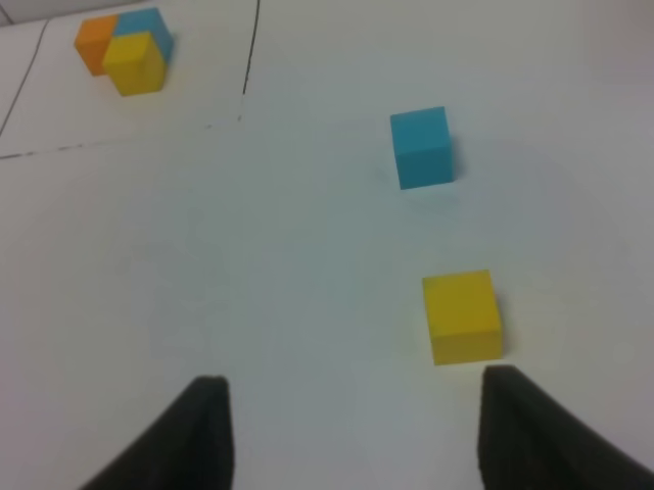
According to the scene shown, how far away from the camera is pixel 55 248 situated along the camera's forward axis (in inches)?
19.50

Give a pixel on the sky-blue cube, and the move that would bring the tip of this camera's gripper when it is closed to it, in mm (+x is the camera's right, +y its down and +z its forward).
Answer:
(421,147), offset (63, -102, 311)

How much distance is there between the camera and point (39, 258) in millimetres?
492

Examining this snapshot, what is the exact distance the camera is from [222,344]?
409 millimetres

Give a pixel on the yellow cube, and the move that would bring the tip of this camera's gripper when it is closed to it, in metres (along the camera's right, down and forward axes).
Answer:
(462, 316), offset (0.074, 0.008, 0.235)

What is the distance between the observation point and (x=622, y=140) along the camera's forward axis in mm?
446

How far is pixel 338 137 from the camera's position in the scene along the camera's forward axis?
50.7 cm

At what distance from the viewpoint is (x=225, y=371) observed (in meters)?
0.40

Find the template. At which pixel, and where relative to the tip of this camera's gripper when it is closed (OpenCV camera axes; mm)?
[127, 50], offset (-181, -208, 434)

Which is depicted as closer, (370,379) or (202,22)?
(370,379)

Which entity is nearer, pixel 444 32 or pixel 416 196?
pixel 416 196

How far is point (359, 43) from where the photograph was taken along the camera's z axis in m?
0.57

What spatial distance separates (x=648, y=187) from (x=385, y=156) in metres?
0.18

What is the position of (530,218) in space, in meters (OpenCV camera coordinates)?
(0.140, -0.020, 0.421)

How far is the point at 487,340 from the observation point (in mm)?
353

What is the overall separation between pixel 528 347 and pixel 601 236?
0.313 feet

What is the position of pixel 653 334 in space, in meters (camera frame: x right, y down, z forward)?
(0.188, 0.049, 0.356)

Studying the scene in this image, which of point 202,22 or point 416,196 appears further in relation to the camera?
point 202,22

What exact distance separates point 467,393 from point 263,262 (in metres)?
0.17

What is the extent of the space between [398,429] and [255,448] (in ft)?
0.27
